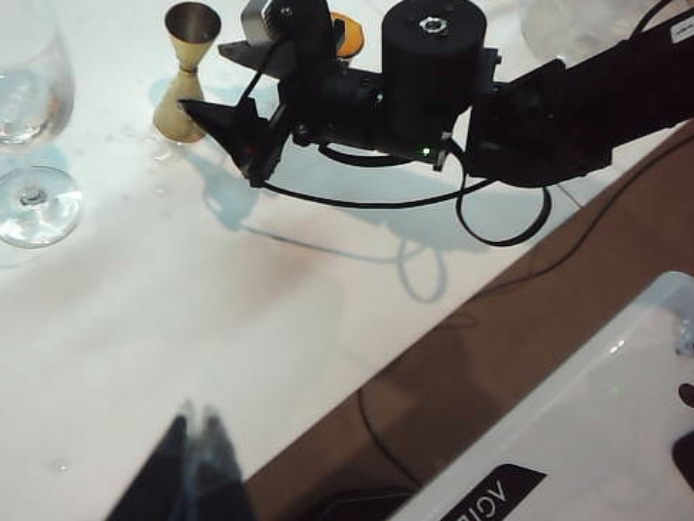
Measured along the approach axis, the fingertips are short of the jigger at (193, 25) by 42.9 centimetres.
Measured sideways from the fingers, the position of the jigger at (193, 25) is 4.4 centimetres left.
